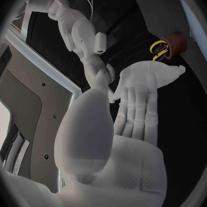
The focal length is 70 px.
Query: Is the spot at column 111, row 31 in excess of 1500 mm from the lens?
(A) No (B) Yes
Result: A
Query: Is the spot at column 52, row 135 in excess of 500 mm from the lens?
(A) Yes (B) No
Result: A
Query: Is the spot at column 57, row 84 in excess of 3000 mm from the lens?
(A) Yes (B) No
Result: B
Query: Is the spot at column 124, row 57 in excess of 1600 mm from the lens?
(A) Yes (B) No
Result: B
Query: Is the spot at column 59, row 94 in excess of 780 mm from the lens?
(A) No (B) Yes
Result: B
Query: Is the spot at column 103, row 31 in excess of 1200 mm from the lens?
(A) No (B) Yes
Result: A
